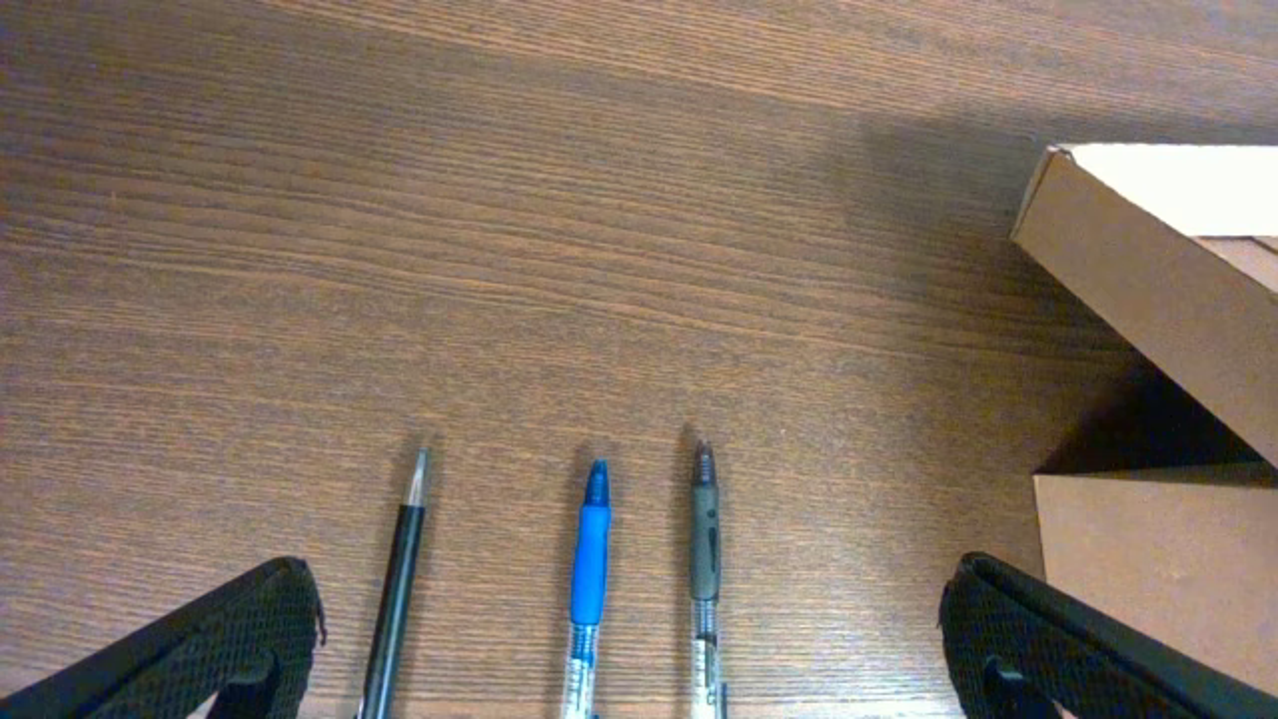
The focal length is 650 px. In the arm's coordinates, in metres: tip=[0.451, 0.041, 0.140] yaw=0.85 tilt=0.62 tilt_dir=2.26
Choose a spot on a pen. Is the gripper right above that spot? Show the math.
Pen: at (596, 512)
Going straight down, the gripper lands at: (593, 515)
Error right in the image ≈ 0.001 m
Error up in the image ≈ 0.002 m
Image right, in the arm's axes = (cos(yaw), sin(yaw)) = (cos(0.85), sin(0.85)) = (0.660, 0.751)
Image up, in the arm's axes = (-sin(yaw), cos(yaw)) = (-0.751, 0.660)
Move = error right × image right + error up × image up = 0.001 × (0.660, 0.751) + 0.002 × (-0.751, 0.660) = (-0.001, 0.002) m
Goal = tip + move = (0.451, 0.041) + (-0.001, 0.002) = (0.450, 0.043) m
Length of the move = √((-0.001)² + 0.002²) = 0.002 m
Lined up (within 0.02 m)? 0.002 < 0.02, so yes
